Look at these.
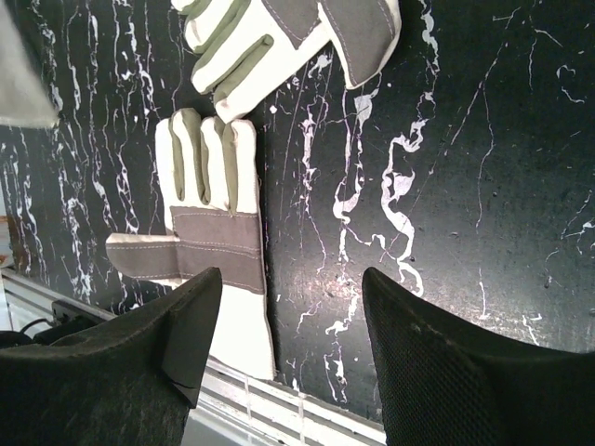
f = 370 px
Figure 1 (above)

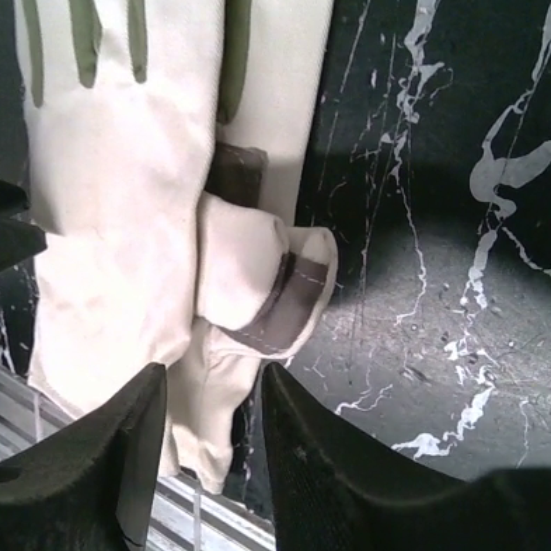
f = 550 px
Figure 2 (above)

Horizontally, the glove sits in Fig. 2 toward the left.
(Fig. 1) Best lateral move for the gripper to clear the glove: right.
